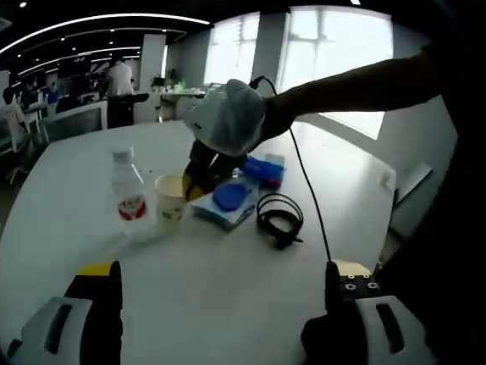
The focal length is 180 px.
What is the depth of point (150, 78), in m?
4.52
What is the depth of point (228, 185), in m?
0.47
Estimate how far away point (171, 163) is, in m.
0.57
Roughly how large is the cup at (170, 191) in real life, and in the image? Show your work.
True size ≈ 8.8 cm
Endpoints: (169, 174), (172, 220)
Size in pixels = √((172 - 169)² + (220 - 174)²) = 46 px
